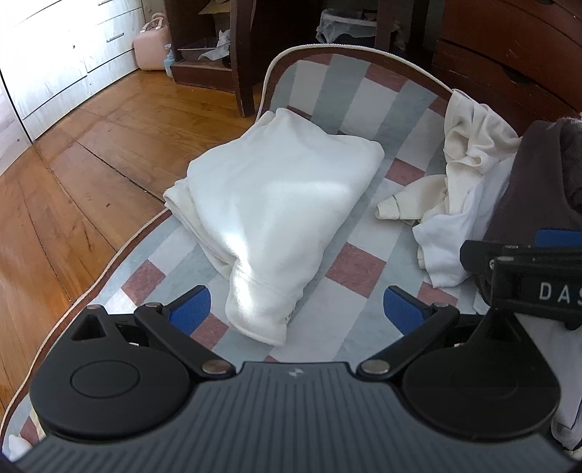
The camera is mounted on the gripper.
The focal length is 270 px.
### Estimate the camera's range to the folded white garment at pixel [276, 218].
The depth is 13.0 inches.

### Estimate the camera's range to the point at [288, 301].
The depth is 12.0 inches.

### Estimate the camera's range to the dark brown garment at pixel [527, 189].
The depth is 10.0 inches.

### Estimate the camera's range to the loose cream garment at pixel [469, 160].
The depth is 12.9 inches.

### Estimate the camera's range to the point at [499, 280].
The depth is 3.4 inches.

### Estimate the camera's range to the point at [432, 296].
The depth is 13.2 inches.

